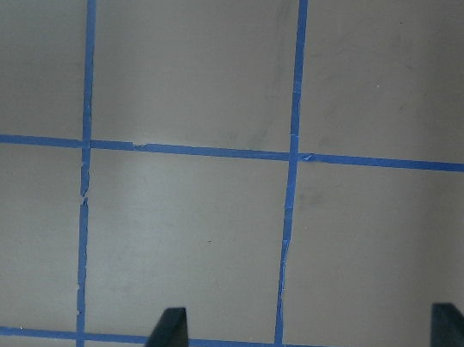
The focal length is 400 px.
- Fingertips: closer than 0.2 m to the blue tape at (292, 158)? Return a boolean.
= false
